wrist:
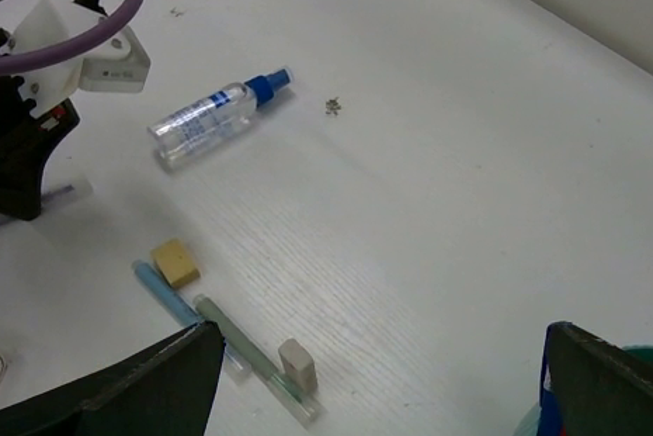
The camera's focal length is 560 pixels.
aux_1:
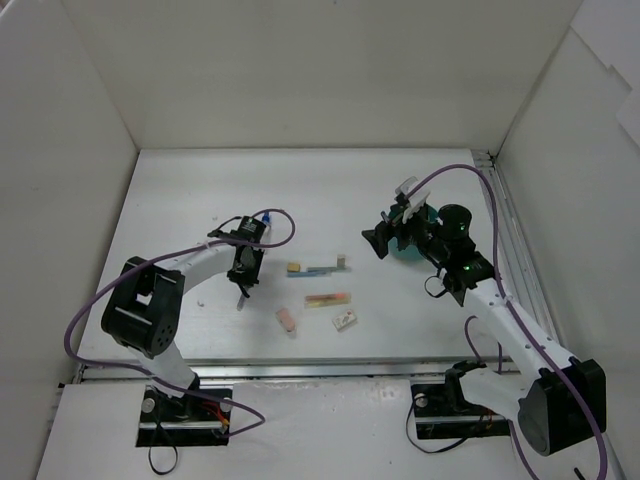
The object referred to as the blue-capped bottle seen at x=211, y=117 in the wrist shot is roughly 13.2 cm long.
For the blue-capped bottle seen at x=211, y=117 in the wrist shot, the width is 3.9 cm.
